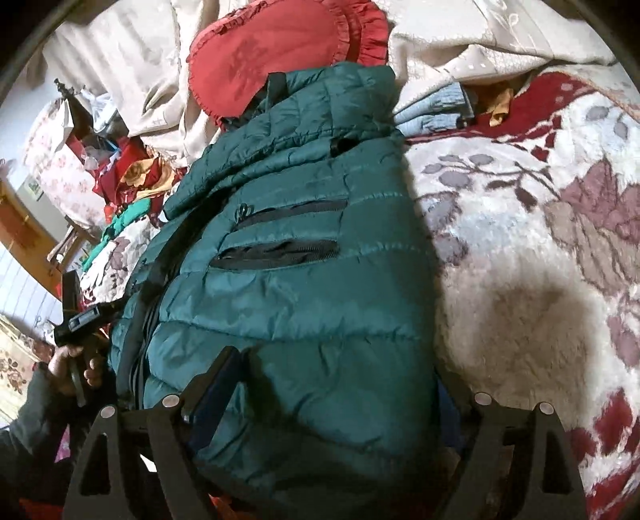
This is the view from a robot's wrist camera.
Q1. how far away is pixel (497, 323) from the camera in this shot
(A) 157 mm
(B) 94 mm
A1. (B)

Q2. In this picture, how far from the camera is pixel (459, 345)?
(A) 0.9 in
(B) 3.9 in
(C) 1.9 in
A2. (B)

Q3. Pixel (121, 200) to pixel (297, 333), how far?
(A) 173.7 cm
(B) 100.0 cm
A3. (B)

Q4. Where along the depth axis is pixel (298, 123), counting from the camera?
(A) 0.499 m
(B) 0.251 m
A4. (B)

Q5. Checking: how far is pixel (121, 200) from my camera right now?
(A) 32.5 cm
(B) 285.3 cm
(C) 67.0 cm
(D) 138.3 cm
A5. (C)

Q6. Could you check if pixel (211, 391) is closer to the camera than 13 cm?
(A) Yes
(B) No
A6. (A)

